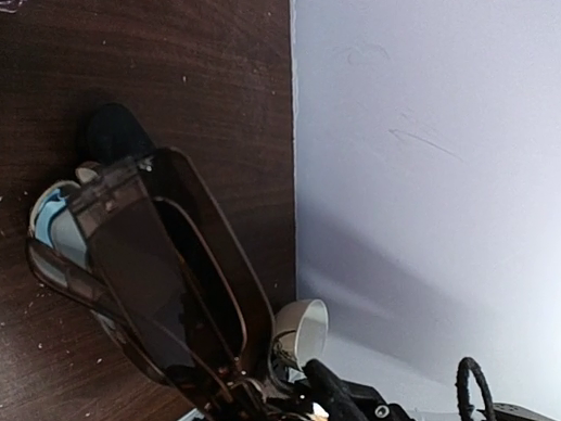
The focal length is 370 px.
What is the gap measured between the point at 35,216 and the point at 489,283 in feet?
1.991

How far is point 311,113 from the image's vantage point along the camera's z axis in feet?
2.107

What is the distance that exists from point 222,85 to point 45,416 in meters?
0.402

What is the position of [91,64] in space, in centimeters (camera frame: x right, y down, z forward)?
(-16.2, -12.8, 27.0)

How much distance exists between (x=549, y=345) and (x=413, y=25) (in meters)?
0.585

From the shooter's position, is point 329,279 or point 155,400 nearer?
point 155,400

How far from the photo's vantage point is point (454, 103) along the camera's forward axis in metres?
0.521

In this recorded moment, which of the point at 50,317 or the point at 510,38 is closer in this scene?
the point at 50,317

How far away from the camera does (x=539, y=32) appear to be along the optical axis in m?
0.432

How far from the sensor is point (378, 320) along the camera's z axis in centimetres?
62.1

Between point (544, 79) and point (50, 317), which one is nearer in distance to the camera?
point (50, 317)

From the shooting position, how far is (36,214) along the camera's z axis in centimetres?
22.2

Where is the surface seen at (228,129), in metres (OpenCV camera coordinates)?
(-0.064, -0.101, 0.443)

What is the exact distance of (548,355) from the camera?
47.1cm

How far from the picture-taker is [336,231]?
64.1 cm

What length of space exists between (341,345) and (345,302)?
9.3cm

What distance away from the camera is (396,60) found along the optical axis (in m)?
0.557
